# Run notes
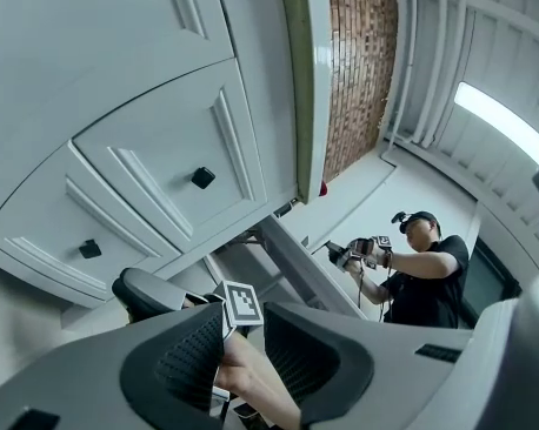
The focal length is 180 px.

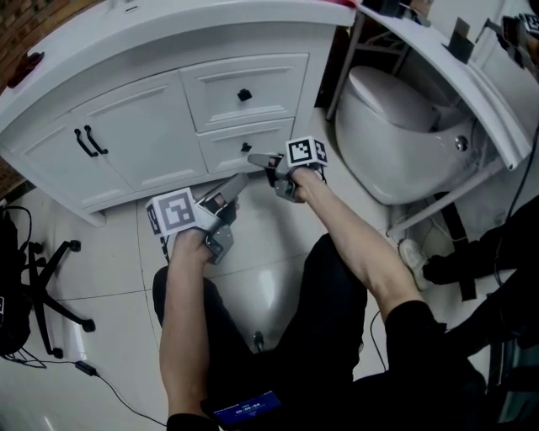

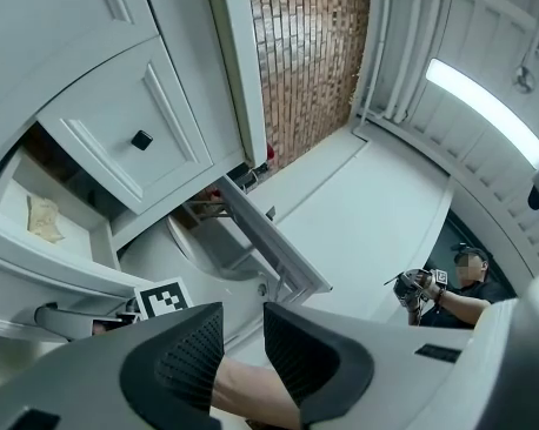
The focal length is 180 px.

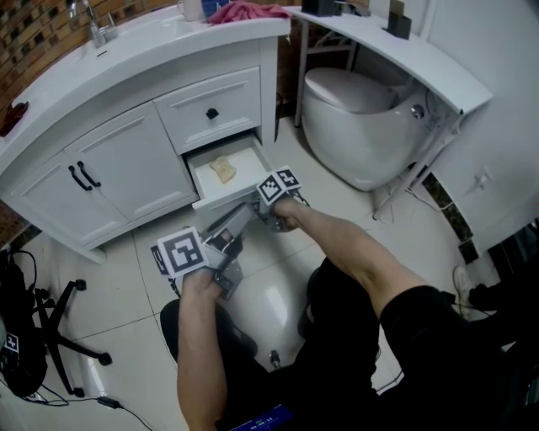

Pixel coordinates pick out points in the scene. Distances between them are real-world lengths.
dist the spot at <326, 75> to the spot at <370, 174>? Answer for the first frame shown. 65.6 inches.
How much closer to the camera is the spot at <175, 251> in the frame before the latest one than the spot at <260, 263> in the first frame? 23.3 inches.
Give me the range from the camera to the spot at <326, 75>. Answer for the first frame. 9.4 inches.
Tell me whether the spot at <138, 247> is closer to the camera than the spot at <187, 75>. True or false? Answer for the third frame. False.
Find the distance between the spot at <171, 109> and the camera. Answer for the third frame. 9.9 inches.
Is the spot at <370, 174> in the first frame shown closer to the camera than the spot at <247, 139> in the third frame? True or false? False.
